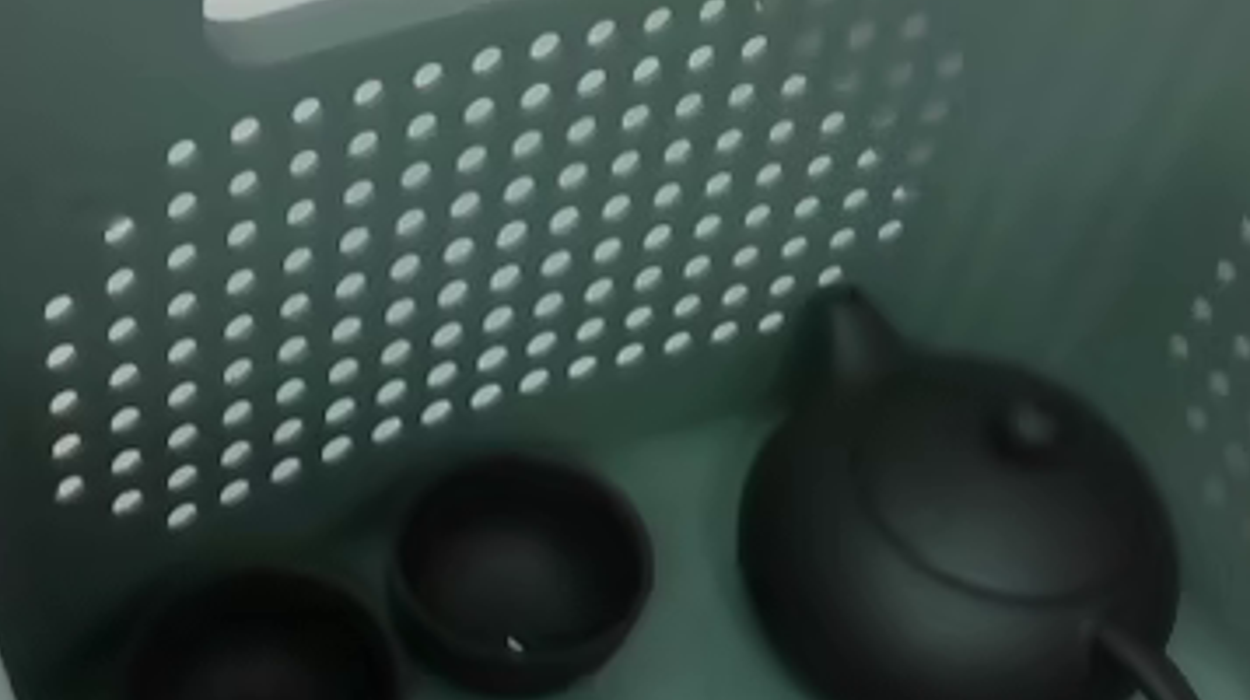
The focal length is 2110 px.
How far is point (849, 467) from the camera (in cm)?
38.0
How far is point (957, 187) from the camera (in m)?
0.40
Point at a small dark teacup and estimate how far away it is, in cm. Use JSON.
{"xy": [523, 575], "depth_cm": 39.4}
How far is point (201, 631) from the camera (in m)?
0.36
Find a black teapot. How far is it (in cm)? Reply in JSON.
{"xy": [961, 558], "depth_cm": 36.8}
